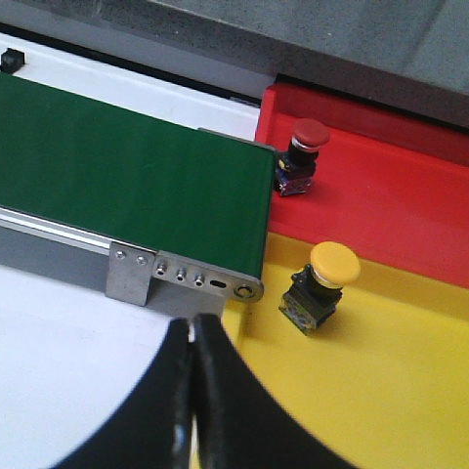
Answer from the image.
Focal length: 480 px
**Question:** Teleop here, how wide is the red button at [310, 132] so I can set the jaws?
**Answer:** roughly 3.4cm

**Question:** Work out how far the red tray at [407, 191] is from the camera's viewpoint.
**Answer:** roughly 54.8cm

**Question:** The yellow tray at [397, 383] is how far from the camera?
**Answer:** roughly 38.3cm

**Question:** How far away does the red button at [310, 132] sit from the point where this was shot?
**Answer:** roughly 46.1cm

